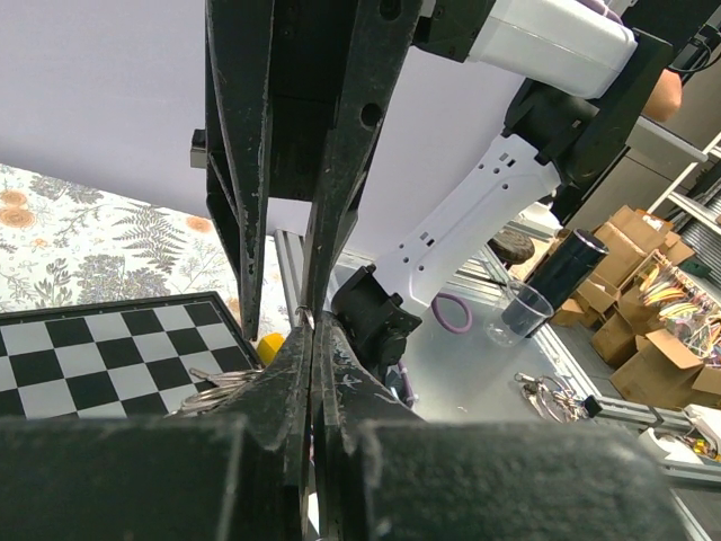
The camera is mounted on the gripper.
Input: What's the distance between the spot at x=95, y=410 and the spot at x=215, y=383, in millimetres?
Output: That's roughly 113 mm.
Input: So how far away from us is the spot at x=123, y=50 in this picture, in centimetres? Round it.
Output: About 59 cm.
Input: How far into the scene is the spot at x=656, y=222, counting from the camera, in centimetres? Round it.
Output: 360 cm from the camera.
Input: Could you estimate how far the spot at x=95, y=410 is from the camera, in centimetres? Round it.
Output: I'd say 39 cm.
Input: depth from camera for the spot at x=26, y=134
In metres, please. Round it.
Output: Depth: 0.62 m.
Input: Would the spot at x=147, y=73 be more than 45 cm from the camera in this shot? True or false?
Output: True.
